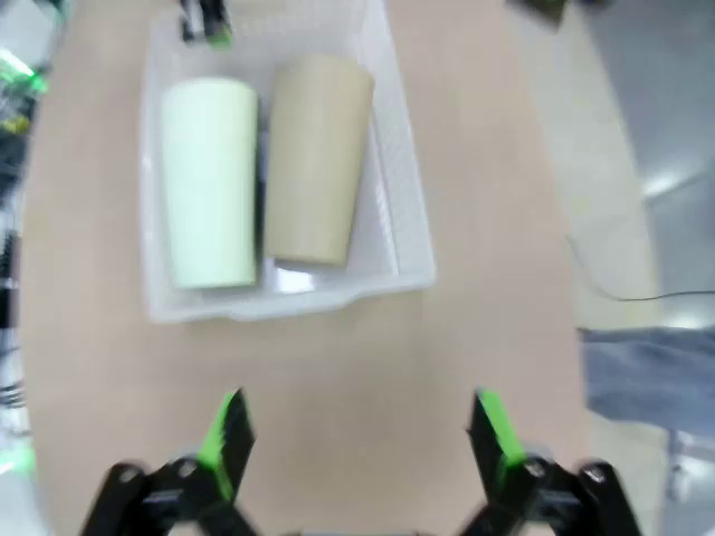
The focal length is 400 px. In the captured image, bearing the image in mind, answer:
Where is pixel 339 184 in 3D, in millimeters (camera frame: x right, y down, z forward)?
(-14, -71, 284)

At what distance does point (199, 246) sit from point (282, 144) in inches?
3.73

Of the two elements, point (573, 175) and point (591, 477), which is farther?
point (573, 175)

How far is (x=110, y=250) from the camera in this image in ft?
1.128

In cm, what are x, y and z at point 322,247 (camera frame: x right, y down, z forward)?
(-2.5, -2.6, 28.4)

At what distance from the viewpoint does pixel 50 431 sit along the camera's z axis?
1.035 ft

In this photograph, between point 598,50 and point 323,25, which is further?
point 598,50

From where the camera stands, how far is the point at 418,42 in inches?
15.22

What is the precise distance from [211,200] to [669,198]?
180.4 centimetres

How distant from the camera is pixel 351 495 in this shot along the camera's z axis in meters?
0.333

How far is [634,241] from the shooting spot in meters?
1.293

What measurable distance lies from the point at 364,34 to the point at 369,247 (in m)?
0.219

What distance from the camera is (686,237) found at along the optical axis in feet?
4.341

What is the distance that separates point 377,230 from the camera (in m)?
0.363

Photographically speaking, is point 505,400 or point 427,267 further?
point 505,400

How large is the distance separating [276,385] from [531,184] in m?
0.311

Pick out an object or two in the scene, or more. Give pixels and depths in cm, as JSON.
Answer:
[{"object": "basket", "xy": [408, 180], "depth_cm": 30.7}, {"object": "mint cup", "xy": [210, 184], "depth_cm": 27.3}, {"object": "tan-brown cup", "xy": [318, 156], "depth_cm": 27.6}]

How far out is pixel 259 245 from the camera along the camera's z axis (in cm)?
34.8
